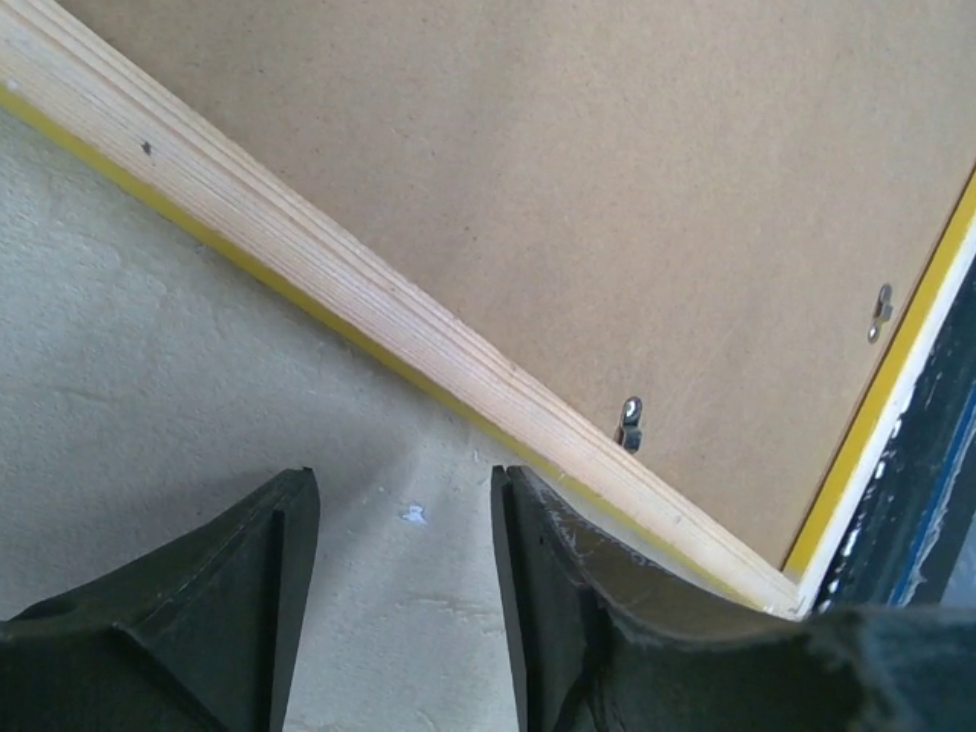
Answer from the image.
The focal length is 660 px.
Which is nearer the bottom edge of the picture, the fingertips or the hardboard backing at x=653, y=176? the fingertips
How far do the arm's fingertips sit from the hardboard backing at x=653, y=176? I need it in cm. about 10.9 cm
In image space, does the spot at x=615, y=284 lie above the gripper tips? yes
